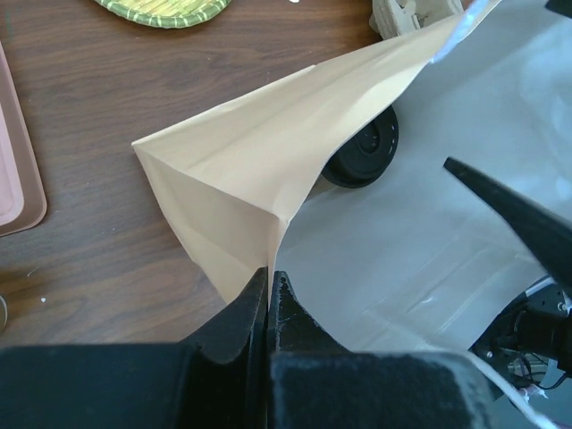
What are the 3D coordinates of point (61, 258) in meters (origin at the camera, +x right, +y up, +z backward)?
(-0.213, -0.038, -0.319)

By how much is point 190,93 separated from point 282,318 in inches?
13.04

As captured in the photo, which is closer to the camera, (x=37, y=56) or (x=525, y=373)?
(x=37, y=56)

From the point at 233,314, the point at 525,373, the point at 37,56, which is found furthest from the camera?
the point at 525,373

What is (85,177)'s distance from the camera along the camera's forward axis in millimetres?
327

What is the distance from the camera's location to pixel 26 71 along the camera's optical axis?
1.022 ft

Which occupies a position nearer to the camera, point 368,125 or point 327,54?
point 368,125

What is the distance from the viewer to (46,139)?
0.316 m

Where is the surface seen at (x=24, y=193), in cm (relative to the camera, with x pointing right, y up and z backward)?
(-21.7, 1.9, -28.0)

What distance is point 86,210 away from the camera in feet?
1.073

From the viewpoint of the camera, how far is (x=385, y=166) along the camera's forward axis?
0.305 metres

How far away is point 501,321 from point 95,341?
530mm

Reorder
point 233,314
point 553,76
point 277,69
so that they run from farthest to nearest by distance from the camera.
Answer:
point 277,69 > point 553,76 > point 233,314

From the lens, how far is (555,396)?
55.1 cm

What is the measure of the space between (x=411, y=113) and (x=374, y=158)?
0.161 feet

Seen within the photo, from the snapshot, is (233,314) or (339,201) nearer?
(233,314)

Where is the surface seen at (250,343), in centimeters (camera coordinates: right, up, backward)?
(-0.9, -2.7, -7.3)

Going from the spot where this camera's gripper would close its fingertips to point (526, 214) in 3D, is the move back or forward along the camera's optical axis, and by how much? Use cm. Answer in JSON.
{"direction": "back", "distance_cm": 1.9}

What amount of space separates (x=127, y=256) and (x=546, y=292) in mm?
603

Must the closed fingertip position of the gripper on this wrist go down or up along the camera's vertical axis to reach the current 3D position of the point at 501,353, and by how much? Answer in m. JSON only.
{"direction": "down", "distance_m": 0.176}

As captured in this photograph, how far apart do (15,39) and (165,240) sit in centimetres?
22.3

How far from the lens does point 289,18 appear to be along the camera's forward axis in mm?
404

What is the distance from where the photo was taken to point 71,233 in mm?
322

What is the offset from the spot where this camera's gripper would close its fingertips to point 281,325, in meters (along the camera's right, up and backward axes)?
(0.006, -0.002, 0.063)

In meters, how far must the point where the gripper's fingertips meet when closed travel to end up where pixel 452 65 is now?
0.202

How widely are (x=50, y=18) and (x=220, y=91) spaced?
0.164 m

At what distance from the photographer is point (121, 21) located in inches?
13.38
